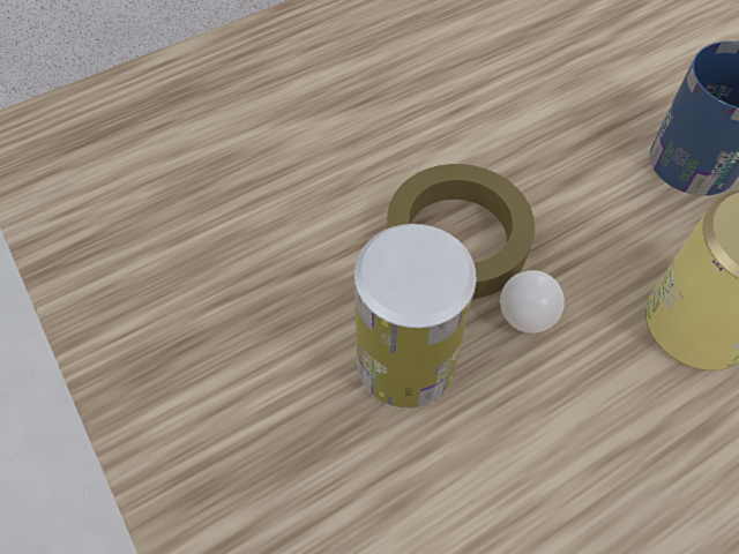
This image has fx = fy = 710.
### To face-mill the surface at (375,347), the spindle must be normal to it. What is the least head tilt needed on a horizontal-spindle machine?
Approximately 0 degrees

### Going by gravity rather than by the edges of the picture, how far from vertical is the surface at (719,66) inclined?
Approximately 0 degrees

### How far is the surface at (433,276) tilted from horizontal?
Approximately 0 degrees

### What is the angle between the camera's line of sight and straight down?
Approximately 32 degrees

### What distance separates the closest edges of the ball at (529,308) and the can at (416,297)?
Approximately 1.6 inches

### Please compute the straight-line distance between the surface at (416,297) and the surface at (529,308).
Approximately 4.9 inches

